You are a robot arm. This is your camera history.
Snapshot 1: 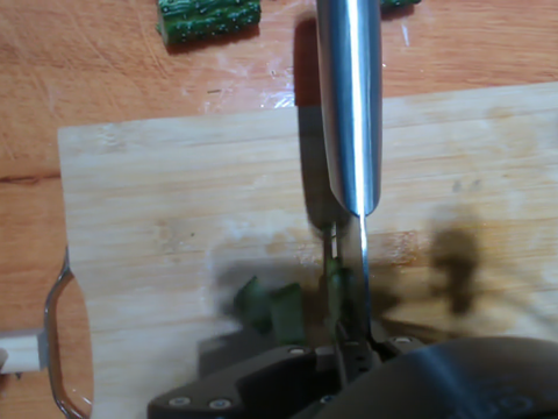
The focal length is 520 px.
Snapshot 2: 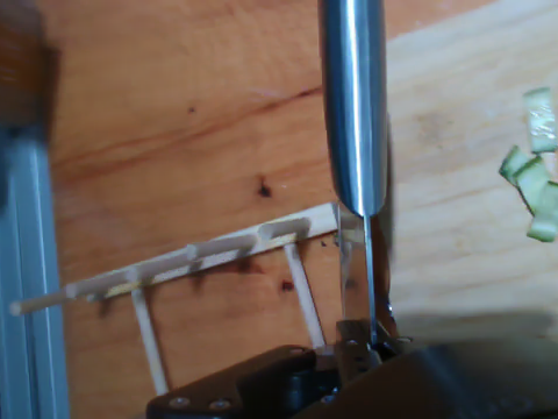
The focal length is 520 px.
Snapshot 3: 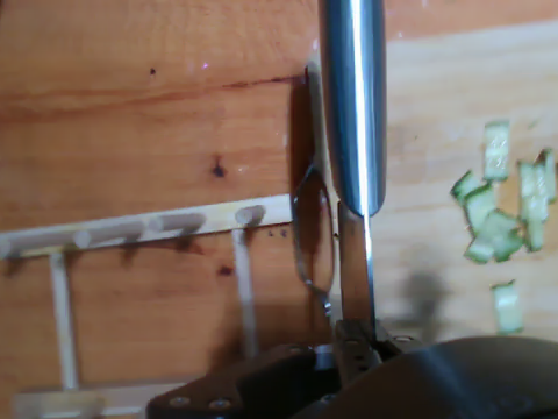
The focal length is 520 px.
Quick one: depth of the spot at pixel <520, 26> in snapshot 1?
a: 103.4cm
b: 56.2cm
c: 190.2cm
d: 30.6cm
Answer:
d
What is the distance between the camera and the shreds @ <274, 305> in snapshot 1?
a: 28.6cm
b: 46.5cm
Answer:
a
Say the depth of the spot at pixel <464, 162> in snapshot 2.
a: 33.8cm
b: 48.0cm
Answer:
a
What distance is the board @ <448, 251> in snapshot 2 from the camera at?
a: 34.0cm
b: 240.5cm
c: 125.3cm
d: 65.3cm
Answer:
a
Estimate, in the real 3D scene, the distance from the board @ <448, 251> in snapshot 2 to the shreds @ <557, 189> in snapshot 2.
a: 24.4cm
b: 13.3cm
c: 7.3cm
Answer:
c
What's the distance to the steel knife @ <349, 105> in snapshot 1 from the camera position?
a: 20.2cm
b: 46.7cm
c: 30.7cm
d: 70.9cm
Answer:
a
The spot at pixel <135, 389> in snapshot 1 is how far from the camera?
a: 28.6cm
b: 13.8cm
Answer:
a
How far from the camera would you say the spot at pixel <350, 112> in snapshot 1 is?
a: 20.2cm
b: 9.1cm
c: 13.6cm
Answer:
a
